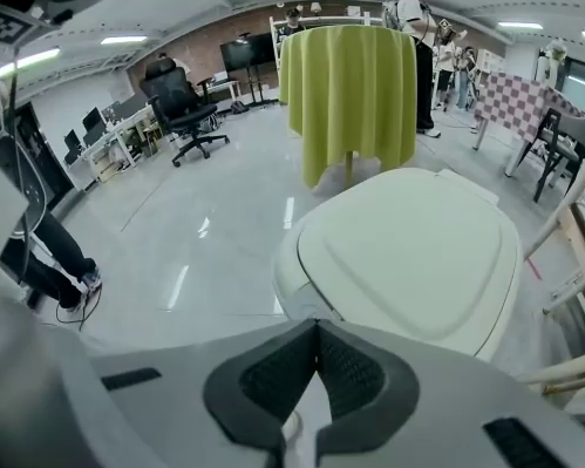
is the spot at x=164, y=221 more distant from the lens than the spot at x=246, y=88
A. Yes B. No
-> B. No
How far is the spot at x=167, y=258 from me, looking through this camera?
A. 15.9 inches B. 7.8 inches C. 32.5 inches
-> C. 32.5 inches
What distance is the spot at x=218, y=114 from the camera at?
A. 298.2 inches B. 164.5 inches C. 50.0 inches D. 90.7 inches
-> B. 164.5 inches
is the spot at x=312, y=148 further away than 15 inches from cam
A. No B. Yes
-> B. Yes
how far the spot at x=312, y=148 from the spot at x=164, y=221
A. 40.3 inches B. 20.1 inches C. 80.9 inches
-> A. 40.3 inches
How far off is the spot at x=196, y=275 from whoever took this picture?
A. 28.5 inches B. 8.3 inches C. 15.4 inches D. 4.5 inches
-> A. 28.5 inches
